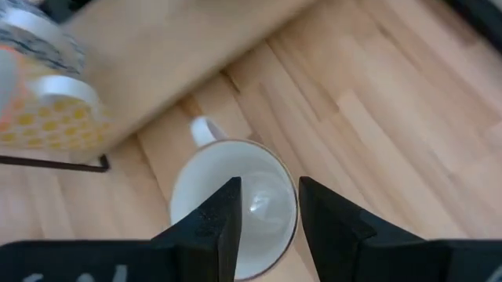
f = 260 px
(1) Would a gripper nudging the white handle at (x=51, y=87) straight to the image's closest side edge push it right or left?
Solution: left
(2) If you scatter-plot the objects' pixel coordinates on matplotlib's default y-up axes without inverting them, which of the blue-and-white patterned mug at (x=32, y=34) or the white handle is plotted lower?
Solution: the blue-and-white patterned mug
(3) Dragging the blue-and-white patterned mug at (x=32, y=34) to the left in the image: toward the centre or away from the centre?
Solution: away from the centre
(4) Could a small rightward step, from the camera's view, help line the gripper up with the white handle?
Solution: no
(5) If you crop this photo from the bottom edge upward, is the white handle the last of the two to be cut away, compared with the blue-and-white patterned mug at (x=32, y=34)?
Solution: no
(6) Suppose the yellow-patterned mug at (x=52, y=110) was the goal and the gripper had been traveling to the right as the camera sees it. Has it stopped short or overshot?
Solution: overshot
